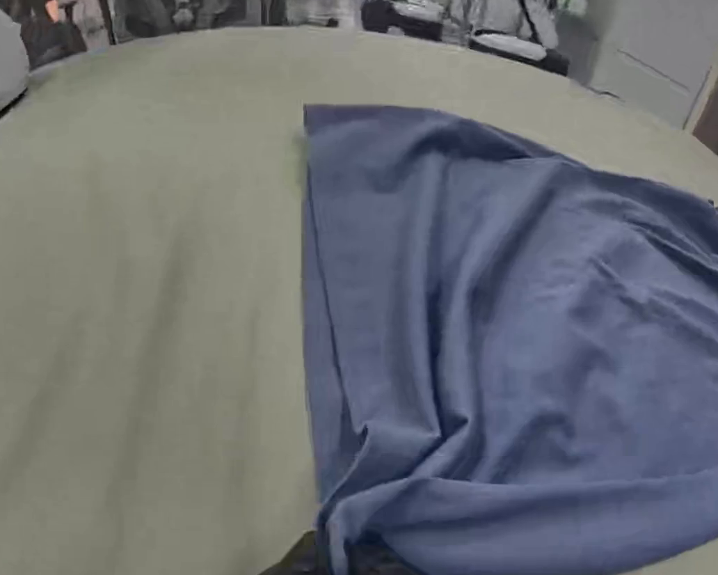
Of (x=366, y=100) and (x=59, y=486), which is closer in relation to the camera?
(x=59, y=486)

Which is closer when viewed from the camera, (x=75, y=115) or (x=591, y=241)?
(x=591, y=241)

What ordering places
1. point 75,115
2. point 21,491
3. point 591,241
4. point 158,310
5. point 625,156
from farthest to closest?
point 625,156 → point 75,115 → point 591,241 → point 158,310 → point 21,491

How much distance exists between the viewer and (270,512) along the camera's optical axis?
0.463ft

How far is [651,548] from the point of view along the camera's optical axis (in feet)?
0.417

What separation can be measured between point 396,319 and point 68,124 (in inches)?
20.52

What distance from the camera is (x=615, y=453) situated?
6.84 inches

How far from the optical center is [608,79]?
97.02 inches

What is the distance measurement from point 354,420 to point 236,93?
0.465 metres

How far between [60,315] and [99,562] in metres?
0.152

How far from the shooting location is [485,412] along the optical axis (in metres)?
0.181

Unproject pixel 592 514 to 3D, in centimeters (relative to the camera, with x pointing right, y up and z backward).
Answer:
(10.8, -9.6, -13.8)

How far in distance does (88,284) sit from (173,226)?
0.240 feet

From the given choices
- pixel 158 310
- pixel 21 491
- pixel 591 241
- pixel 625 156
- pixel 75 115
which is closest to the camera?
pixel 21 491

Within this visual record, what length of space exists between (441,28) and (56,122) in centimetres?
350.4

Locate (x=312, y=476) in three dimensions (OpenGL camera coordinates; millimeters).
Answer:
(-20, -80, -155)

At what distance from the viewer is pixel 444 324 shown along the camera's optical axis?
214 millimetres

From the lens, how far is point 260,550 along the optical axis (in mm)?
130

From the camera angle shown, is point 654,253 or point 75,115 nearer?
point 654,253

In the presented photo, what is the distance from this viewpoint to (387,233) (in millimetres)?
263

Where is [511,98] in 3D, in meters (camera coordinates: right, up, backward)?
(0.257, 0.330, -0.608)

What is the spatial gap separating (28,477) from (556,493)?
0.808ft

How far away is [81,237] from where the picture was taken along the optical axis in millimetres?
252
